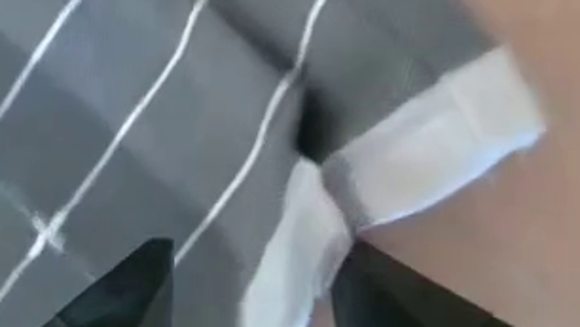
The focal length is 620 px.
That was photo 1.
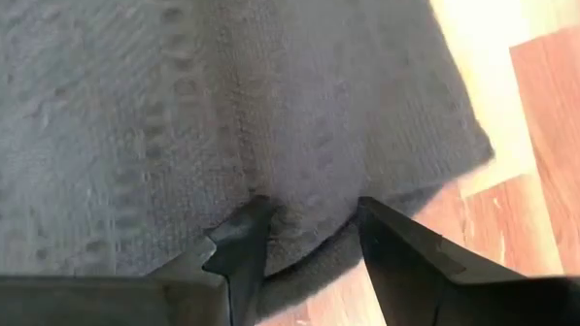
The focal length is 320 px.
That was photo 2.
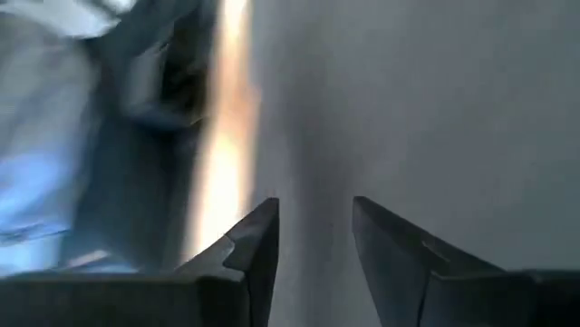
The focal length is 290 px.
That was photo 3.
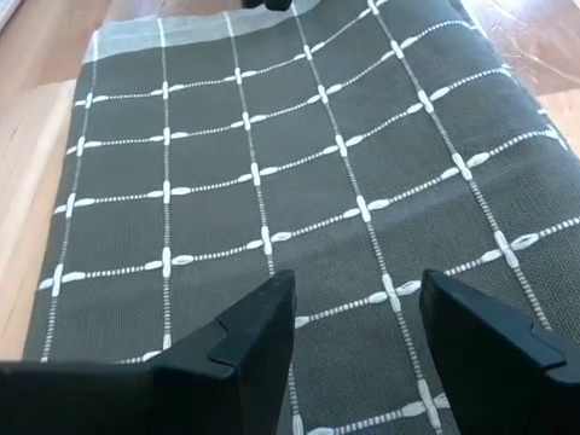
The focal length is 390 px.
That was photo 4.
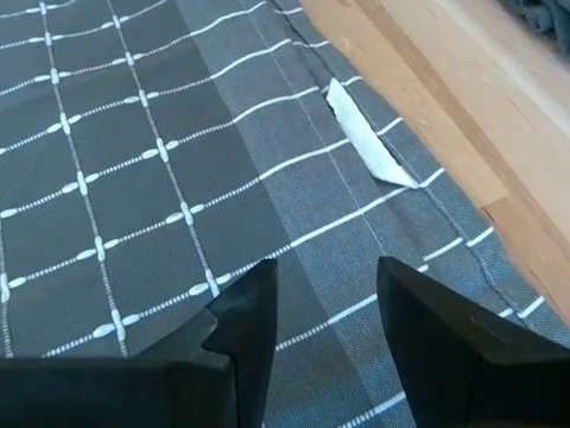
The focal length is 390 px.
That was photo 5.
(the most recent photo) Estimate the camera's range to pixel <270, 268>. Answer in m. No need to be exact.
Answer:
Somewhere near 0.10 m.
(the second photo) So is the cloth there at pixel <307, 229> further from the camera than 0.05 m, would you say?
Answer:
yes
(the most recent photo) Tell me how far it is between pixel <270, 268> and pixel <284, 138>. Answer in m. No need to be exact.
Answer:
Approximately 0.09 m.
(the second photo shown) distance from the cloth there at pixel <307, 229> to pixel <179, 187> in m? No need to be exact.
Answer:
0.04 m or so.
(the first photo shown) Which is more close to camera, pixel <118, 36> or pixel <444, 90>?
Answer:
Going with pixel <444, 90>.
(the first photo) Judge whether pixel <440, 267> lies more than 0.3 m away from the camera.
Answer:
no
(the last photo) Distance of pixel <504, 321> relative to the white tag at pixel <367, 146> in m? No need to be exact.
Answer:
About 0.11 m apart.
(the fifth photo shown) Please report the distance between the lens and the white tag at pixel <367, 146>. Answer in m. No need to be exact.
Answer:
Close to 0.17 m.
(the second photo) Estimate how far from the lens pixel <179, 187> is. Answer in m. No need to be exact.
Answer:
It's about 0.10 m away.
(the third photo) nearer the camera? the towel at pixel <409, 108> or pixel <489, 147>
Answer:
It's pixel <489, 147>.
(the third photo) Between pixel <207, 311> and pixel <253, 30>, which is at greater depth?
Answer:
Farther: pixel <253, 30>
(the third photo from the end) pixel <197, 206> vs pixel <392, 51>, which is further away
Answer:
I think pixel <197, 206>.
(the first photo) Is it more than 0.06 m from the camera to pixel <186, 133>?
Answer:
yes
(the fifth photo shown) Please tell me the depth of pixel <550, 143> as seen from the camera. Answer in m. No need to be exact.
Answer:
I'd say 0.17 m.
